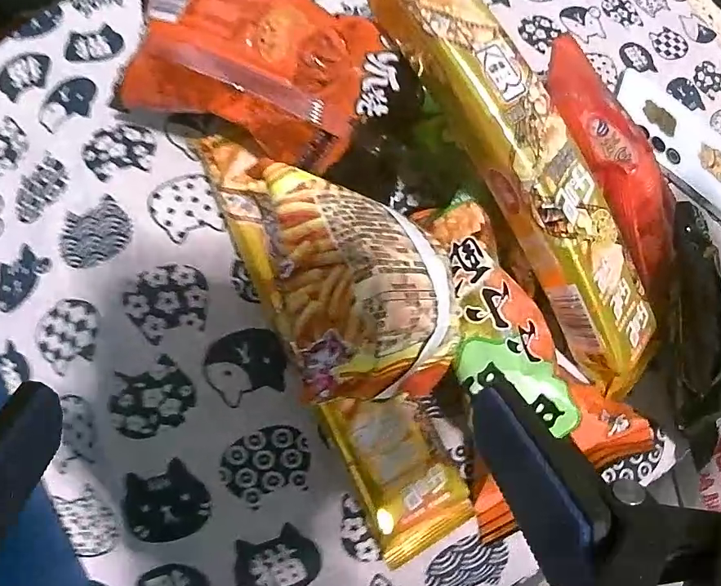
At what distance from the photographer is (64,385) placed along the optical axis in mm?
207

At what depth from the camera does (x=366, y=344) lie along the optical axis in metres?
0.153

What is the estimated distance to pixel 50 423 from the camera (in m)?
0.091

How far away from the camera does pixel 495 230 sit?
0.213 m

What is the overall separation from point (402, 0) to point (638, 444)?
20.0 cm

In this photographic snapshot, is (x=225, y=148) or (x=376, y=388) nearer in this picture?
(x=376, y=388)

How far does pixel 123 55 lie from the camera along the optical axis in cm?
25.5

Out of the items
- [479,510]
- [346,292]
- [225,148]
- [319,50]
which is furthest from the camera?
[225,148]

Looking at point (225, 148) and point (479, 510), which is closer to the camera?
point (479, 510)

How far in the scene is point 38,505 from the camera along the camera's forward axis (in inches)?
7.18

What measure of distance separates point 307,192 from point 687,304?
184mm

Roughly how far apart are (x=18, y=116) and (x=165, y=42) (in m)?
0.139

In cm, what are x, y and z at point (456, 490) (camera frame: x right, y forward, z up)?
(4.3, 19.9, -8.3)

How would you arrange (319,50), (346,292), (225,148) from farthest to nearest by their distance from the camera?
(225,148) → (319,50) → (346,292)

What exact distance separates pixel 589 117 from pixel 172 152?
0.700 ft

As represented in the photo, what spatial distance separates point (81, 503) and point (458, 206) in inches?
8.70

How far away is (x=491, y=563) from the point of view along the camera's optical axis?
8.06 inches

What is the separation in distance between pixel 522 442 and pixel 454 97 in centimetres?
13.5

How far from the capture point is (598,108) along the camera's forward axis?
0.668 ft

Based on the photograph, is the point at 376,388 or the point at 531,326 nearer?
the point at 376,388

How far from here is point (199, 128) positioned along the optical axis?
0.258 meters

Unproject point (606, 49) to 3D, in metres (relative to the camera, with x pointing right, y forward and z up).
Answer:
(0.205, 0.331, 0.182)

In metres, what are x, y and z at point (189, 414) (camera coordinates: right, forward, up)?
(-0.074, 0.210, -0.056)
